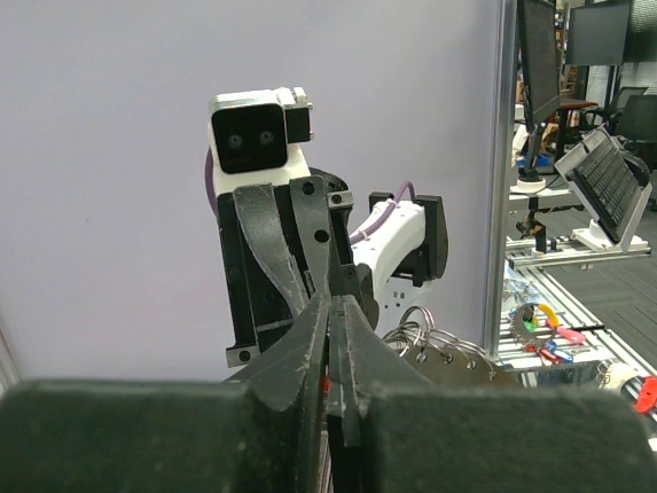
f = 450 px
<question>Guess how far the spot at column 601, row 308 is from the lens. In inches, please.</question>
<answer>107.3 in.</answer>
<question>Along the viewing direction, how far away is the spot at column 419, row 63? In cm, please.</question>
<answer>74.0 cm.</answer>
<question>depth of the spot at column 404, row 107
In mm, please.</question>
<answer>768 mm.</answer>
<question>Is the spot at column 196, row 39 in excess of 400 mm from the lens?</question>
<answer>Yes.</answer>
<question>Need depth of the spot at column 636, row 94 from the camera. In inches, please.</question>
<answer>167.1 in.</answer>
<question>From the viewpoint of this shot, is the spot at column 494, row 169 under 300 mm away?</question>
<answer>No.</answer>
